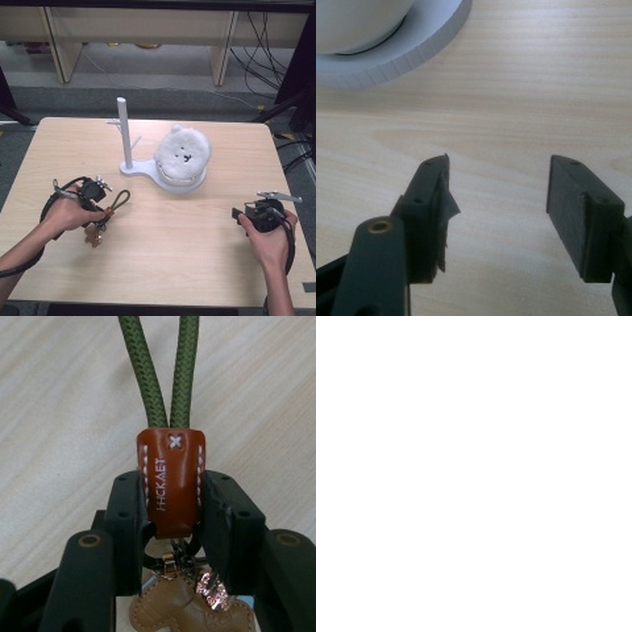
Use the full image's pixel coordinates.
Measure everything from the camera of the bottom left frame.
Range to the brown charm seen at (179, 613)? Tell me briefly. -> Maybe 8.7 centimetres.
Range to the spot at pixel (28, 350)? Tell me briefly. -> Maybe 13.3 centimetres.
Range to the spot at pixel (298, 394)? Tell me briefly. -> Maybe 13.8 centimetres.
Range to the spot at pixel (249, 527)? Tell me briefly. -> Maybe 7.3 centimetres.
Range to the spot at pixel (232, 411)? Tell me briefly. -> Maybe 13.5 centimetres.
Range to the spot at pixel (248, 514)? Tell me briefly. -> Maybe 7.5 centimetres.
Estimate the camera's range to the spot at pixel (43, 444). Answer in a sentence. -> It's 13.1 centimetres away.
